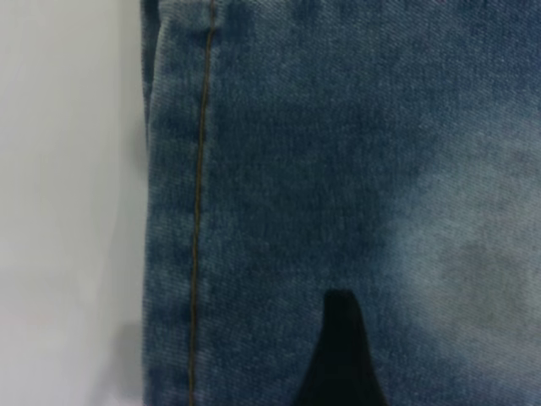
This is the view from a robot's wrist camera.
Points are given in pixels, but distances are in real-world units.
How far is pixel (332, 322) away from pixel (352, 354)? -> It comes to 0.013 meters.
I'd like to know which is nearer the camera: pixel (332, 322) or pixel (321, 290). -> That's pixel (332, 322).
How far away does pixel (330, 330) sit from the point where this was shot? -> 0.105 meters from the camera.
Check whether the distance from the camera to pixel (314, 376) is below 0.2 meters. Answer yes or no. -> yes
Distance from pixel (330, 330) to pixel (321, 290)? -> Just about 0.055 meters.
